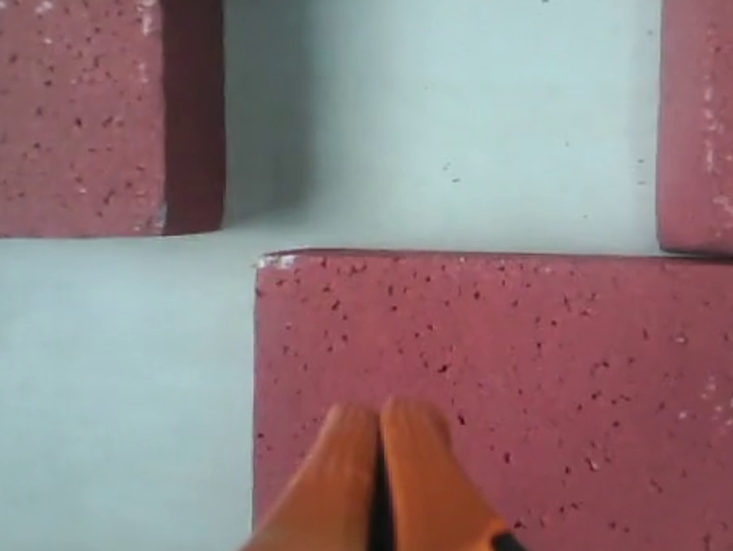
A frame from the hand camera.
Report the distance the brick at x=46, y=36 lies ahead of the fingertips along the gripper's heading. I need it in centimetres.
12.5 cm
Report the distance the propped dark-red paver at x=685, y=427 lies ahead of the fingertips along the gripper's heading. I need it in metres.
0.071 m
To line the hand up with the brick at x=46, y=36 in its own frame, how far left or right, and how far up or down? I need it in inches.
left by 3.6 in, up by 2.0 in
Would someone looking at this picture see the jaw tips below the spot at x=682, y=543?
no
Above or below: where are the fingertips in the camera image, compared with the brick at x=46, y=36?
below
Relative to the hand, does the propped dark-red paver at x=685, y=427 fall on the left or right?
right
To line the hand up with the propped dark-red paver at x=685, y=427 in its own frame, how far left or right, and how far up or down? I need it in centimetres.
right by 7.7 cm, down by 4.1 cm
